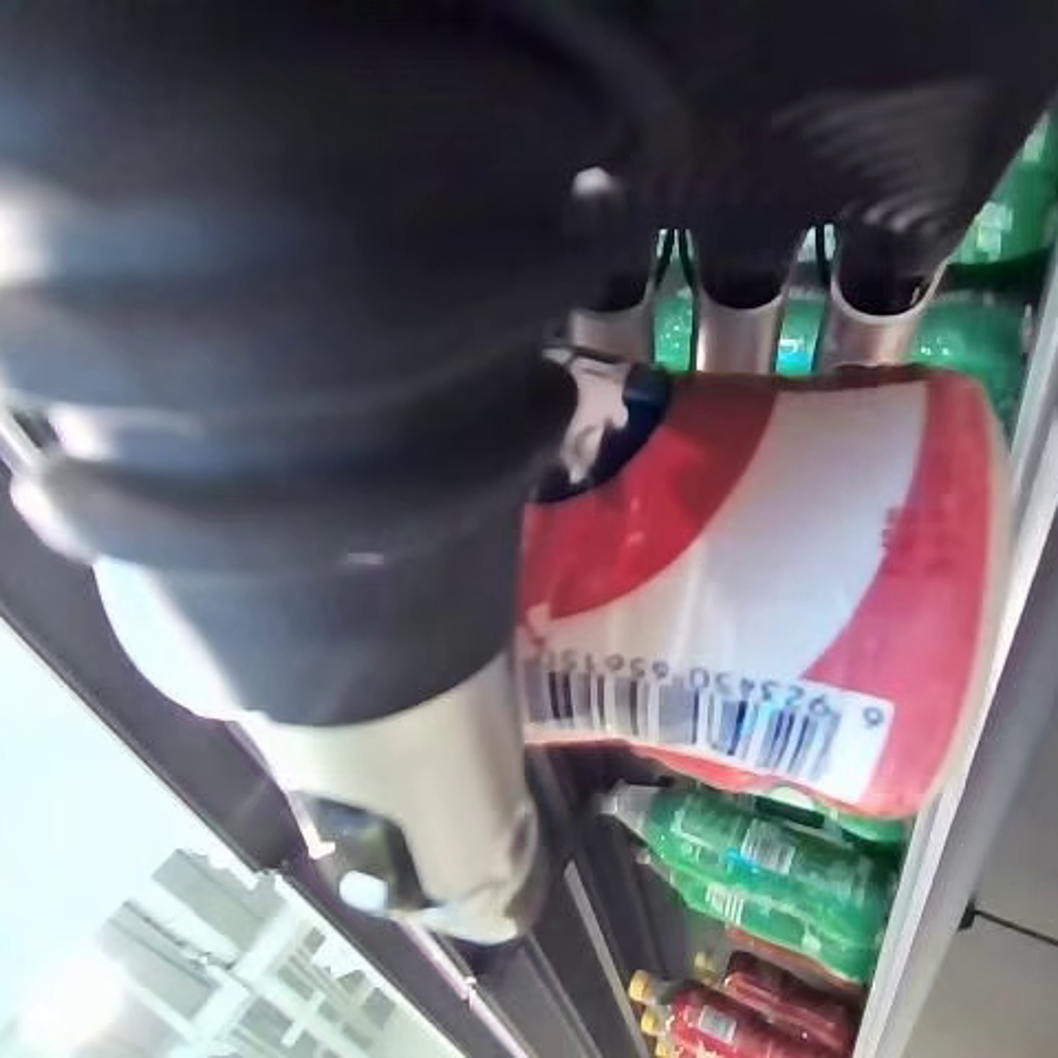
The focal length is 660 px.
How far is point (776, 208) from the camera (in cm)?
7.3
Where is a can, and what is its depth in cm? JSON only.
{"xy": [807, 574], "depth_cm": 8.4}
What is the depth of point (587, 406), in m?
0.092
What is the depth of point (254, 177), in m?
0.039
